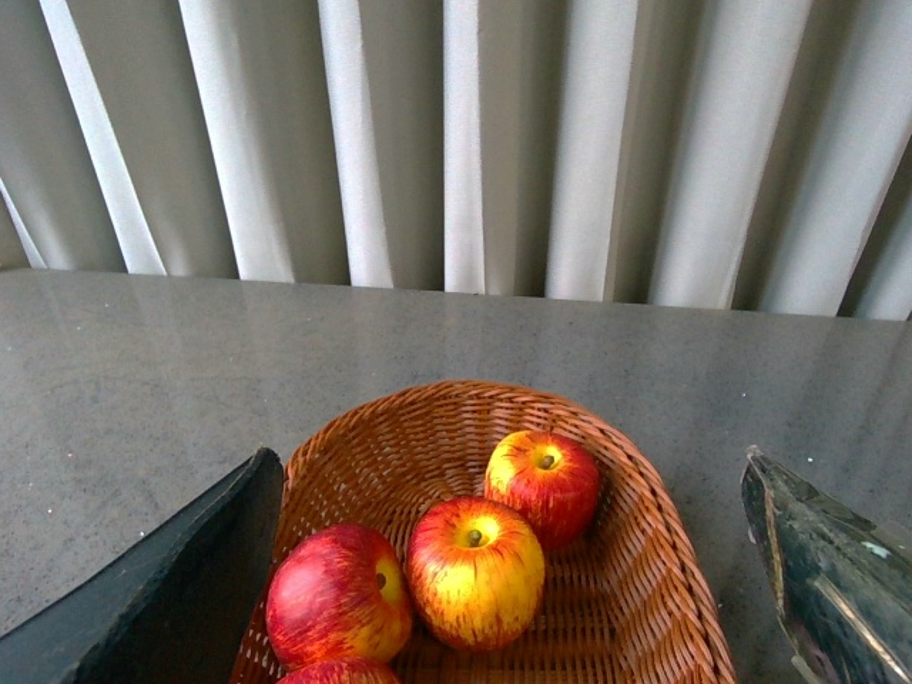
Quick check: fingertips to the red apple at (x=543, y=473), along the approach axis, how far? Measure in inches.

About 7.0 inches

Should the TCP slide left or right to align with the red apple at (x=543, y=473)?

Right

by how far is the red apple at (x=543, y=473) above or below the gripper axis in the wrist cam image
Measure in inches.

6.4 inches down

